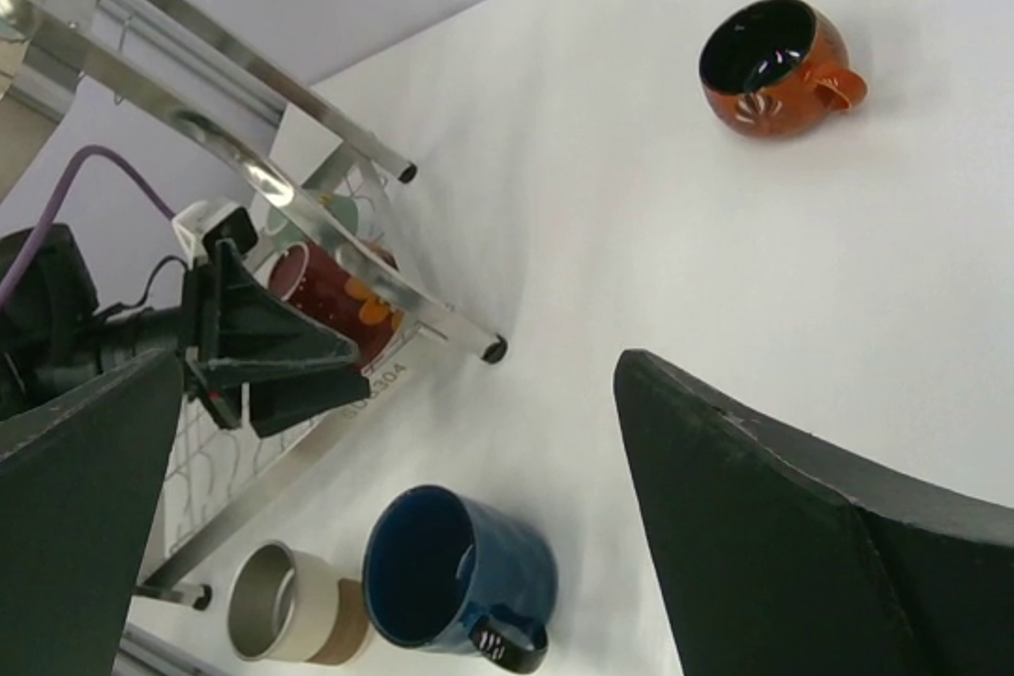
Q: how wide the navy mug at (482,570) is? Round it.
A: About 0.08 m.
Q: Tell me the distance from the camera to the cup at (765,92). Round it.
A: Roughly 0.43 m from the viewpoint.
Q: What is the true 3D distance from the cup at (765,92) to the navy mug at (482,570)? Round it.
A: Somewhere around 0.32 m.
